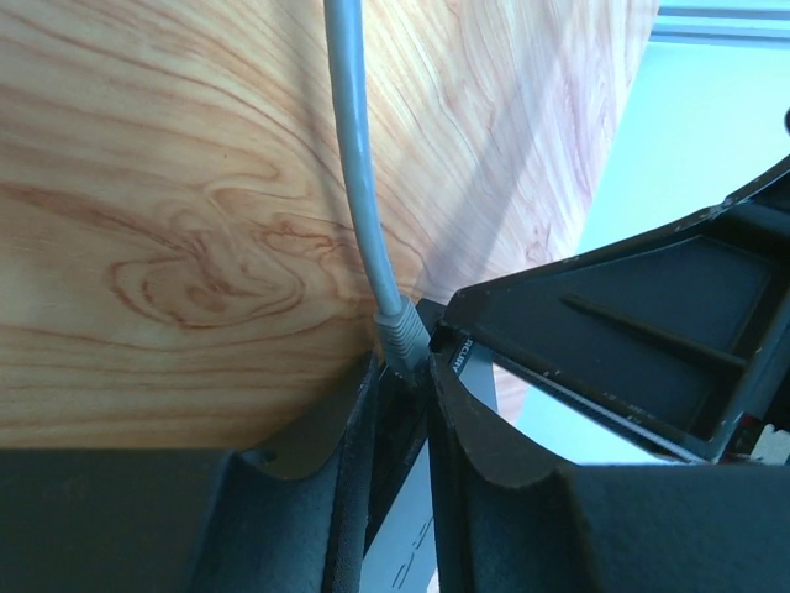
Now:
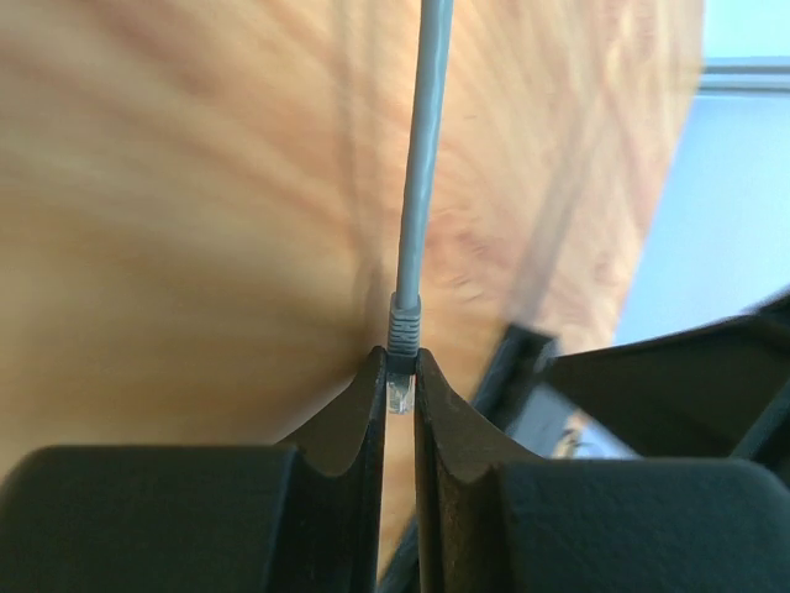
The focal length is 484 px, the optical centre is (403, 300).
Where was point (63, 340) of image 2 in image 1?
out of view
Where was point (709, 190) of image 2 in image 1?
[657, 151]
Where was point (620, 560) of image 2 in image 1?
on the gripper
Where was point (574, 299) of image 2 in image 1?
hidden
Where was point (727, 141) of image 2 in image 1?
[678, 95]
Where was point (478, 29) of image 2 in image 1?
out of view
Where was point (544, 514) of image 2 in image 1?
on the gripper
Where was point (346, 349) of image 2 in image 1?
moved
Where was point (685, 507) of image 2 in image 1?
on the gripper
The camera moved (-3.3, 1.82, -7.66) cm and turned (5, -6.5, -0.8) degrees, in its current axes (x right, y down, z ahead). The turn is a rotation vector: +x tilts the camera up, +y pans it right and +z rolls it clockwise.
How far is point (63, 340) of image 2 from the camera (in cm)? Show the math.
Same point in image 1: out of view, so can't triangulate
Estimated depth ≈ 7.8 cm
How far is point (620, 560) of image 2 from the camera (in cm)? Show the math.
Same point in image 1: it moves with the camera, so can't triangulate
Estimated depth ≈ 2.9 cm
